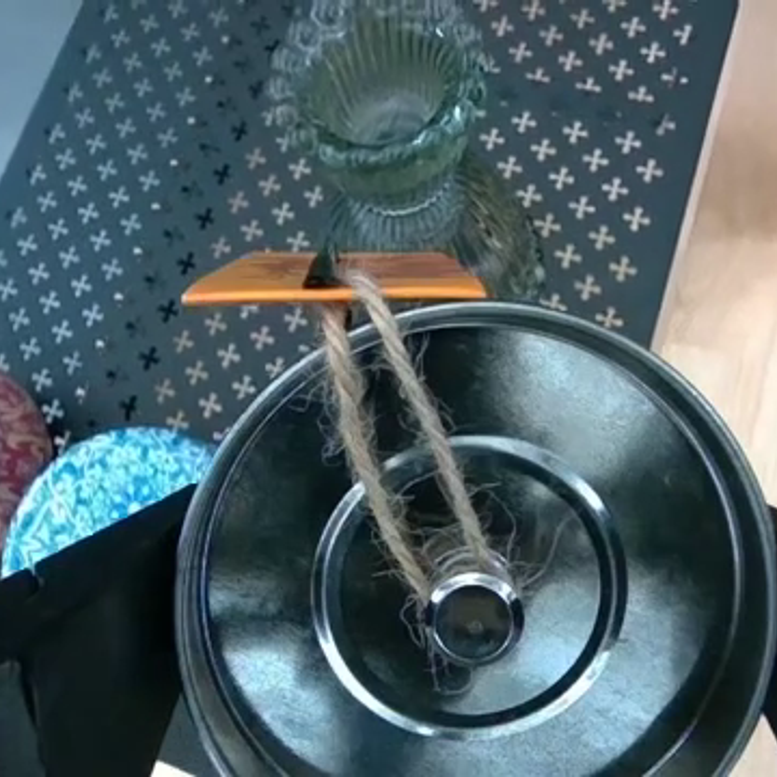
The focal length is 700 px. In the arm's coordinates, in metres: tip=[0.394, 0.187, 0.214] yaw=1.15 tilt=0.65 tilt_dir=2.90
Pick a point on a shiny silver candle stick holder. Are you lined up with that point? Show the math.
Shiny silver candle stick holder: at (475, 564)
Going straight down, the gripper lands at: (457, 517)
Gap right in the picture ≈ 0.003 m
Gap up in the picture ≈ -0.009 m
Picture right, in the arm's axes = (cos(yaw), sin(yaw)) = (cos(1.15), sin(1.15)) = (0.408, 0.913)
Picture up, in the arm's axes = (-sin(yaw), cos(yaw)) = (-0.913, 0.408)
Move = gap right * picture right + gap up * picture up = 0.003 * (0.408, 0.913) + (-0.009) * (-0.913, 0.408) = (0.009, -0.001) m
New position = tip + move = (0.394, 0.187) + (0.009, -0.001) = (0.403, 0.186) m
Distance to move = sqrt(0.009^2 + (-0.001)^2) = 0.009 m
Lined up (within 0.02 m)? 0.009 < 0.02, so yes
